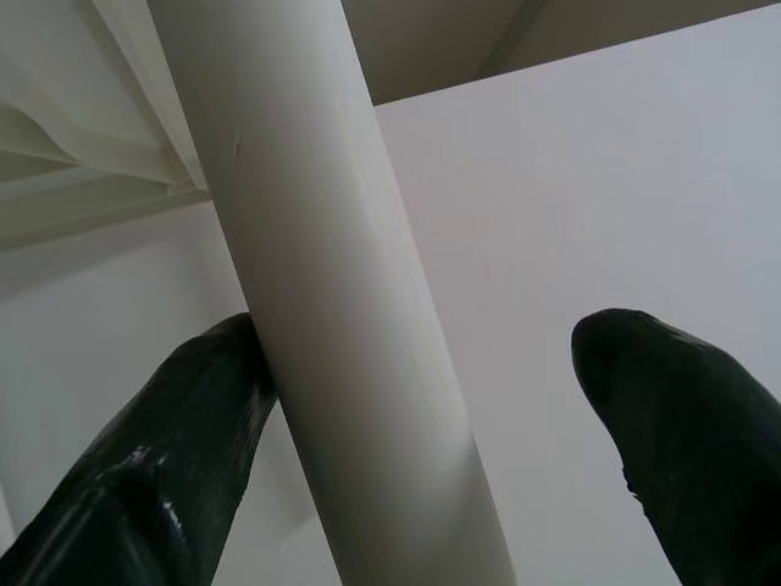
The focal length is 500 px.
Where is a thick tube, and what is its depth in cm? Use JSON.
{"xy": [270, 82], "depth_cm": 7.3}
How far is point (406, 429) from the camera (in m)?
0.076
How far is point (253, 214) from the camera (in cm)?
7.6
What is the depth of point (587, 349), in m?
0.096
